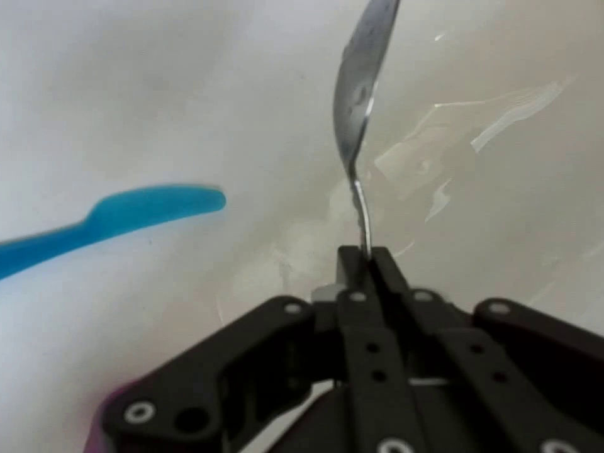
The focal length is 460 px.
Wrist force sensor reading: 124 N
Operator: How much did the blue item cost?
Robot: Can't tell from the photo
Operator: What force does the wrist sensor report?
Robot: 124 N
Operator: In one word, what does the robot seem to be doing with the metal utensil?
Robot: Holding
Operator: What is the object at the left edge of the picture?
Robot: A blue plastic knife
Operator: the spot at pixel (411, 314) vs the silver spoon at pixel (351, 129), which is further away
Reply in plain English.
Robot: Looking at the spot at pixel (411, 314) and the silver spoon at pixel (351, 129), the one further back is the silver spoon at pixel (351, 129).
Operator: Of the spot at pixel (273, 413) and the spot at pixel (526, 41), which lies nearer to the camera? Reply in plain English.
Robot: Looking at the spot at pixel (273, 413) and the spot at pixel (526, 41), what sits nearer the lens is the spot at pixel (273, 413).
